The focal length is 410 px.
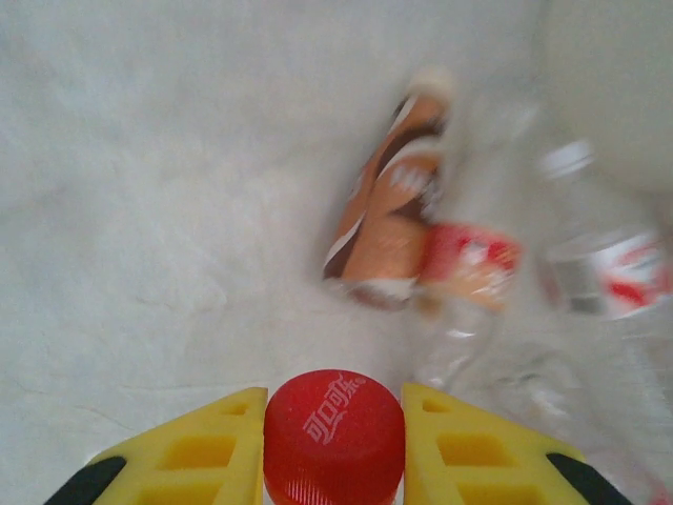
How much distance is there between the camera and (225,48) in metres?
0.278

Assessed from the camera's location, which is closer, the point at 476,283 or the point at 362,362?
the point at 476,283

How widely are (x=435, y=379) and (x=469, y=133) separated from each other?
0.617 feet

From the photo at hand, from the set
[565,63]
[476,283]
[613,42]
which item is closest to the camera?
[476,283]

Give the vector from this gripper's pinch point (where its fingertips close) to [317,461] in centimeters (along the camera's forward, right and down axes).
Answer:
(-2.1, -0.3, 0.1)

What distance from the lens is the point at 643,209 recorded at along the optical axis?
0.356 m

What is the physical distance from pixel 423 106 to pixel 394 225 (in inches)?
3.65

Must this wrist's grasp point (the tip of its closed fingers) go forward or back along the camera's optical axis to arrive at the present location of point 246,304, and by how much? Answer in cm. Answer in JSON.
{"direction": "forward", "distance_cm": 17.9}

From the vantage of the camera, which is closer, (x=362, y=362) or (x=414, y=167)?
(x=414, y=167)

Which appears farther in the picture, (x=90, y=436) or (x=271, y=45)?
(x=271, y=45)

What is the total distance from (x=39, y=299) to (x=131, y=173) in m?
0.093

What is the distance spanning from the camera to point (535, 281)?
326mm

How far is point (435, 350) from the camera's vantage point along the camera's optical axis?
0.963 ft

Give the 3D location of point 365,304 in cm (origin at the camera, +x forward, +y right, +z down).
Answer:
(27.8, 2.3, 3.4)

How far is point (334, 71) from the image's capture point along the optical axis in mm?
295

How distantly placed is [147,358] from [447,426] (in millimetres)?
231

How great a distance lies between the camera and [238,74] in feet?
0.914

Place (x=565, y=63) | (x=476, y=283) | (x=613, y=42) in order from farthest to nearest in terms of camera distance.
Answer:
(x=565, y=63) > (x=613, y=42) > (x=476, y=283)

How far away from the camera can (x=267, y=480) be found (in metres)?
0.075

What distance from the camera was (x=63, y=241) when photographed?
9.76 inches

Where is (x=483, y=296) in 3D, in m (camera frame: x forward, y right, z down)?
(0.244, 0.091, 0.025)

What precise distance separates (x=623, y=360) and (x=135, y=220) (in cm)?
39.2

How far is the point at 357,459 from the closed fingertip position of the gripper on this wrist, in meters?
0.020

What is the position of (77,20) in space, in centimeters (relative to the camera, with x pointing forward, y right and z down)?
(25.7, -15.9, -14.7)

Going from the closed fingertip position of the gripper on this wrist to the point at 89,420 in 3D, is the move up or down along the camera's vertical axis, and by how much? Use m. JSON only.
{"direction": "down", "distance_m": 0.065}

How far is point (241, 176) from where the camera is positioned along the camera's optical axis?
0.275 meters

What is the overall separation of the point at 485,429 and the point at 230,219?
0.750 feet
